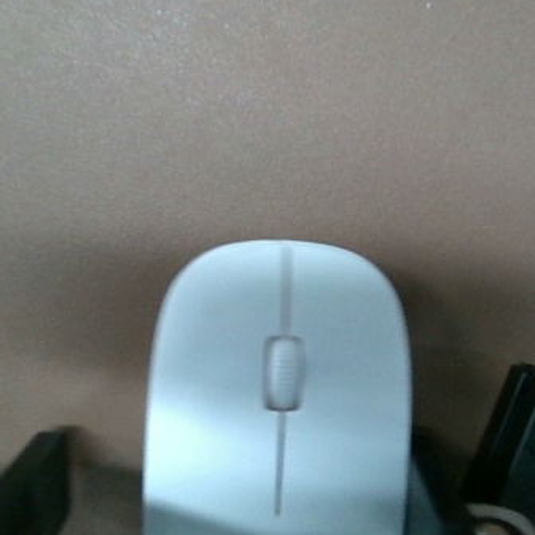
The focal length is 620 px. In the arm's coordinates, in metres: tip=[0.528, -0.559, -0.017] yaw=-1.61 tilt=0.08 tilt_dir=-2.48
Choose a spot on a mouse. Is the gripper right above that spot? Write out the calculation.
Mouse: pixel (279, 387)
Going straight down, the gripper lands at: (233, 453)
Gap right in the image ≈ 0.011 m
Gap up in the image ≈ 0.029 m
Image right, in the arm's axes = (cos(yaw), sin(yaw)) = (cos(-1.61), sin(-1.61)) = (-0.039, -0.999)
Image up, in the arm's axes = (-sin(yaw), cos(yaw)) = (0.999, -0.039)
Move = gap right × image right + gap up × image up = 0.011 × (-0.039, -0.999) + 0.029 × (0.999, -0.039) = (0.029, -0.012) m
Target = tip + move = (0.528, -0.559) + (0.029, -0.012) = (0.557, -0.571) m
Distance to move = √(0.029² + (-0.012)²) = 0.031 m
Lined up (within 0.02 m)? 0.031 ≥ 0.02, so no
